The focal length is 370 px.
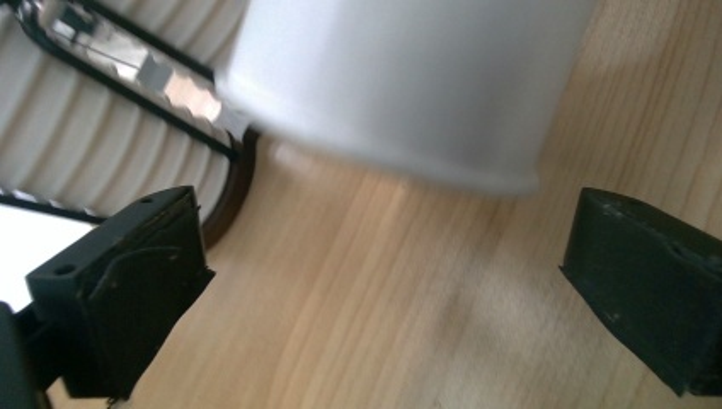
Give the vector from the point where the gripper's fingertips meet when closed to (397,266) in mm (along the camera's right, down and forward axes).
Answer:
(5, 19, 39)

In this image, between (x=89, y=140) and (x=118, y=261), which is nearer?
(x=118, y=261)

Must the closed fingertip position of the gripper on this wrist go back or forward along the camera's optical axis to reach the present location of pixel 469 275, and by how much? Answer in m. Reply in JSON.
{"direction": "forward", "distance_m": 0.020}

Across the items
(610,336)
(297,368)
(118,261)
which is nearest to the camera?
(118,261)

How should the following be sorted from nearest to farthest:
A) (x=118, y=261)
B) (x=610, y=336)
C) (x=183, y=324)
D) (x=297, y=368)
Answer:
(x=118, y=261) → (x=610, y=336) → (x=297, y=368) → (x=183, y=324)

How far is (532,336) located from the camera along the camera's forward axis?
0.373ft

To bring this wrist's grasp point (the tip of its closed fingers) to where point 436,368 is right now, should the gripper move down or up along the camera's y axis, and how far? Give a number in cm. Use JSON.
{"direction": "down", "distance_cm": 5.1}

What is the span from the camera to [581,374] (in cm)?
10.3

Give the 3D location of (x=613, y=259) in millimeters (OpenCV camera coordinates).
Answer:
(46, 10, 66)

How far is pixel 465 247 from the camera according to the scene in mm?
137

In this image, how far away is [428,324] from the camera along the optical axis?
135 millimetres

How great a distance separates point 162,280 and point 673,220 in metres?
0.094

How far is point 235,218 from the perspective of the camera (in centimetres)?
23.5

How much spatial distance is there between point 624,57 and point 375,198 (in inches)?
4.22

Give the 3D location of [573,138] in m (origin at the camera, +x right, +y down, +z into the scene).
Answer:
(0.074, -0.023, 0.128)

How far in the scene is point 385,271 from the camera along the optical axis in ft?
0.505

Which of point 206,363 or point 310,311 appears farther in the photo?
point 206,363

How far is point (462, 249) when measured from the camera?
137 mm

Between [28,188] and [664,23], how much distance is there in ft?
0.898

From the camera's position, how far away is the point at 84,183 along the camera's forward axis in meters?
0.185

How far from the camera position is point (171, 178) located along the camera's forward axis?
0.684 ft

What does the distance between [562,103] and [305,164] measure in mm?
132

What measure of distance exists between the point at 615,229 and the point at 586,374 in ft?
0.193

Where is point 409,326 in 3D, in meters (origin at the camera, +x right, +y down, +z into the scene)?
(0.019, 0.046, 0.139)

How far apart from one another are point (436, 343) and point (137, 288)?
9.9 centimetres

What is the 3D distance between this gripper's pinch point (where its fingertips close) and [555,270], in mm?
54
